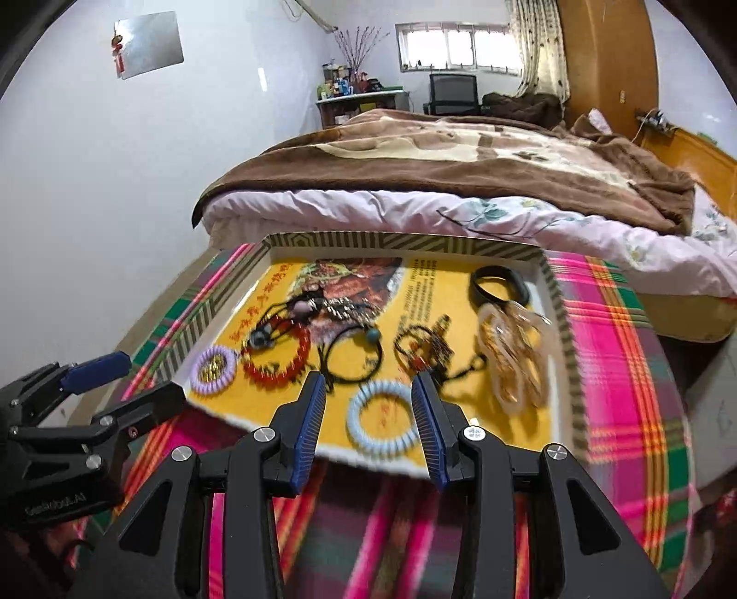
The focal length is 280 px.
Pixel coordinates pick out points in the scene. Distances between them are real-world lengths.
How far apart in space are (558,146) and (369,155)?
3.163 ft

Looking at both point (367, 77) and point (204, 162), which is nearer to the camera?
point (204, 162)

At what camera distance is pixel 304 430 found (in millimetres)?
82

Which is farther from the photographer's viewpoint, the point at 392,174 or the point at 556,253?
the point at 392,174

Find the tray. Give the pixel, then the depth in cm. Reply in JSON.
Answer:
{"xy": [555, 296], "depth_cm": 20.8}

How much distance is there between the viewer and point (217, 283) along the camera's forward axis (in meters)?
0.346

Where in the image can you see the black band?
(499, 281)

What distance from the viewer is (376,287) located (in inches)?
11.20

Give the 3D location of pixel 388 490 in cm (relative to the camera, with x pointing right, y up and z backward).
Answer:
(1.4, -11.3, -15.1)

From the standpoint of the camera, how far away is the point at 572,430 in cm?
13.5

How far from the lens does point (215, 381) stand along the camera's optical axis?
21.9 centimetres

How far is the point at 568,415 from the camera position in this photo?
0.147 meters

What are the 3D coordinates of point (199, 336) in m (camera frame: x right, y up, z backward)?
(-0.166, -0.027, -0.247)

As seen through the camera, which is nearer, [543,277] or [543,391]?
[543,391]

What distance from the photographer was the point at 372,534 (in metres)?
0.131

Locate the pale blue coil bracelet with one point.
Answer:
(380, 416)

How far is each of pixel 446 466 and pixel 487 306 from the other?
0.163 m

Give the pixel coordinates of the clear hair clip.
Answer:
(511, 355)

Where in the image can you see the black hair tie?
(353, 355)

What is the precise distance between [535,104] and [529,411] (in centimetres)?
247.5

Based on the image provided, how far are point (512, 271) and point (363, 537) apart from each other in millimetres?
257

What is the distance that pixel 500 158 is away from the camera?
2.340 feet
